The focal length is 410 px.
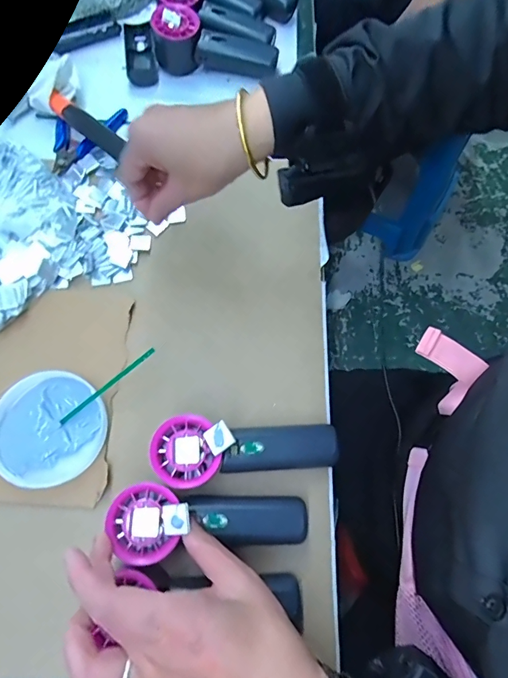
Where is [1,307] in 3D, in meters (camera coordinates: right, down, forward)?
(-0.247, -0.031, 0.403)

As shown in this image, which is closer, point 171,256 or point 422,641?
point 422,641

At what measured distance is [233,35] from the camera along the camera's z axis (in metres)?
0.526

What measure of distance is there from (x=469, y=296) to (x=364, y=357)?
0.378m

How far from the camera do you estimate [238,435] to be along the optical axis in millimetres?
353

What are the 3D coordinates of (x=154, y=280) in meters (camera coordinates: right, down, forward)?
(-0.107, -0.063, 0.445)

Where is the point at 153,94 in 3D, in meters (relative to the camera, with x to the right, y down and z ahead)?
(-0.130, -0.316, 0.533)

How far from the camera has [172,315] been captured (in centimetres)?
43.8

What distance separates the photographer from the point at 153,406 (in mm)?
407

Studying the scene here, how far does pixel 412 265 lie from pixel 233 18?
0.923m

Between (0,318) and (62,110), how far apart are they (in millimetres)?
262

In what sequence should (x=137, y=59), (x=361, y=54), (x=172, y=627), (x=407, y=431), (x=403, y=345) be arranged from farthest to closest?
1. (x=403, y=345)
2. (x=137, y=59)
3. (x=407, y=431)
4. (x=361, y=54)
5. (x=172, y=627)

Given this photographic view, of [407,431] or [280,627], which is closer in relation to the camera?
[280,627]

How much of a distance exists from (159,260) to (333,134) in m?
0.233

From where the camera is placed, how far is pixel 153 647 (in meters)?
0.233

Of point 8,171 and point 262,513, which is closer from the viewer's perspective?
point 262,513

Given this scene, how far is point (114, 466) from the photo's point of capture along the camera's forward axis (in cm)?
37.2

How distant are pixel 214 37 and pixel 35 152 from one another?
260mm

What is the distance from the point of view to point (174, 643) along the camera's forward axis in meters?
0.231

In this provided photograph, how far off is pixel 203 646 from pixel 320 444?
170mm

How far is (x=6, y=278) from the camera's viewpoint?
411 mm

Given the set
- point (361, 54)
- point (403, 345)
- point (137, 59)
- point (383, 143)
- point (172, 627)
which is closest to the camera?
point (172, 627)

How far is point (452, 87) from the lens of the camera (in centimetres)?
27.5
